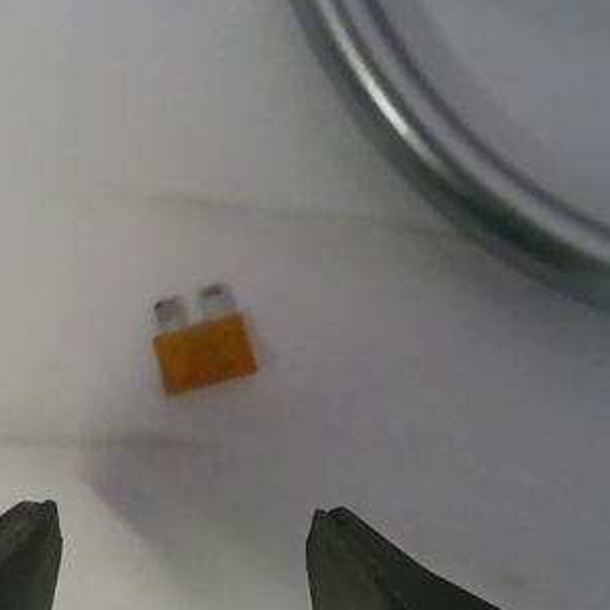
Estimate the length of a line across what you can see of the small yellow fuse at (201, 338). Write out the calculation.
Physical size: about 1.8 cm
Endpoints: (156, 350), (244, 327)
Apparent size = sqrt((244 - 156)^2 + (350 - 327)^2) = 91 px
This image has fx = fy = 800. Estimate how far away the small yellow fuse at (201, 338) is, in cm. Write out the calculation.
Depth = focal length * physical size / apparent size = 800 * 1.8 / 91 = 15.8 cm
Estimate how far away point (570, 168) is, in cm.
15.5
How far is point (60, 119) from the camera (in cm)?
15.7
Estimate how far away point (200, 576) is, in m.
0.169
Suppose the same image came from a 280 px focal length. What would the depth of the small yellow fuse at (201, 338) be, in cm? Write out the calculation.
Depth = focal length * physical size / apparent size = 280 * 1.8 / 91 = 5.5 cm
